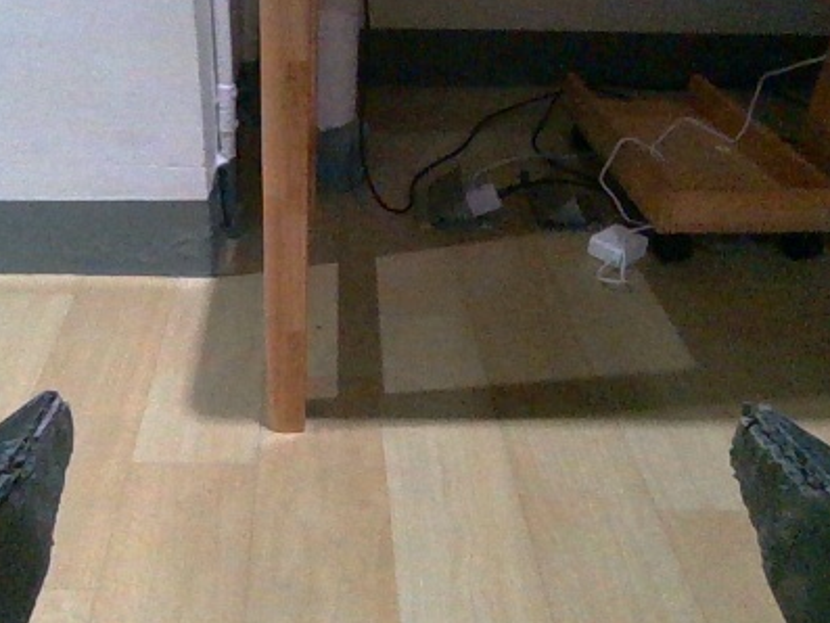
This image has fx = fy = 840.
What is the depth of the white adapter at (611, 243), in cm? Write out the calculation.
Physical size ~ 6.8 cm
Edges: (594, 235), (641, 258)
Size in pixels = sqrt((641 - 594)**2 + (258 - 235)**2) = 52 px
Distance from the camera = focal length * physical size / size in pixels = 840 * 6.8 / 52 = 109.8 cm
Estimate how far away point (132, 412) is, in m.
0.850
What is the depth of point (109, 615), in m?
0.654
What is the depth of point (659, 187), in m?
1.142
